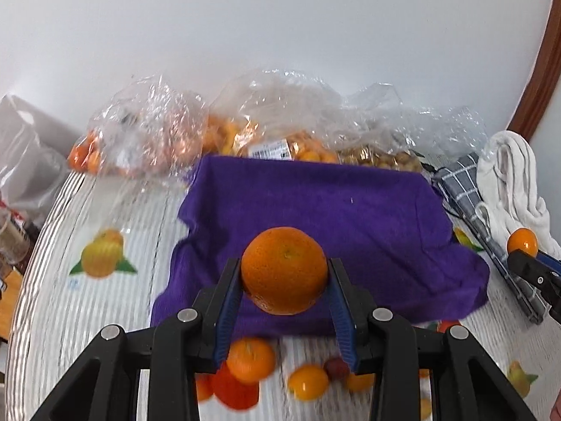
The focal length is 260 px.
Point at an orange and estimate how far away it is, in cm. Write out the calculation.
Position in the image: (284, 271)
Endpoints: (241, 270), (327, 270)
Size in the image = 327 - 241 = 86 px
True size: about 3.6 cm
Distance from the camera = focal length * true size / size in the image = 260 * 3.6 / 86 = 10.9 cm
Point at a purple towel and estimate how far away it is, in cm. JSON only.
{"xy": [382, 221], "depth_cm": 33.6}
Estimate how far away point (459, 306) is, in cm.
23.7
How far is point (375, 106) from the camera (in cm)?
37.2
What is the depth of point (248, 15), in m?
0.315
